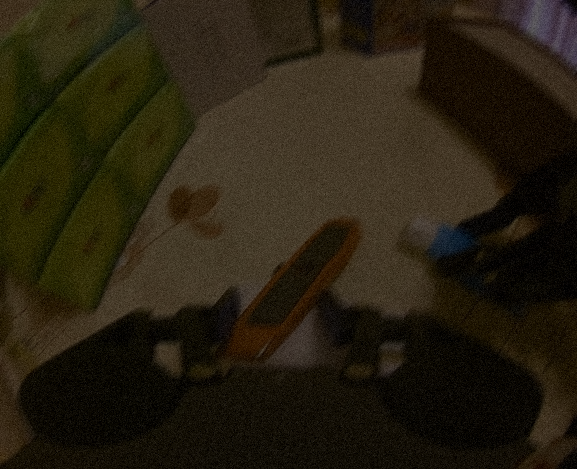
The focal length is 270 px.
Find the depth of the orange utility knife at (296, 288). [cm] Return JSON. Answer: {"value_cm": 15.5}
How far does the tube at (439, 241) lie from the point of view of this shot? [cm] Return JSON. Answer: {"value_cm": 17.8}
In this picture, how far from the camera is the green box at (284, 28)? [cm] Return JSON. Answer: {"value_cm": 33.7}
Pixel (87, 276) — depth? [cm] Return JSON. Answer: {"value_cm": 21.3}
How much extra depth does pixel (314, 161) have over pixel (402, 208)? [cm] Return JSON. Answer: {"value_cm": 4.3}
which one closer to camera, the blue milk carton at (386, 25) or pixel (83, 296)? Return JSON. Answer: {"value": "pixel (83, 296)"}
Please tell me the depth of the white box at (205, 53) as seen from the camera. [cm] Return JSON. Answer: {"value_cm": 28.4}
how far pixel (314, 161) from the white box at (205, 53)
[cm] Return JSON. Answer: {"value_cm": 20.4}
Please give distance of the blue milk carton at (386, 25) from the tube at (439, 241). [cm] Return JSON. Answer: {"value_cm": 37.6}
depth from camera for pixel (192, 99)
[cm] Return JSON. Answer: {"value_cm": 32.1}
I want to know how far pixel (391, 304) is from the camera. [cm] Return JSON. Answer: {"value_cm": 18.8}
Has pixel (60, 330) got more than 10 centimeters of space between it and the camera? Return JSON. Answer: {"value": true}
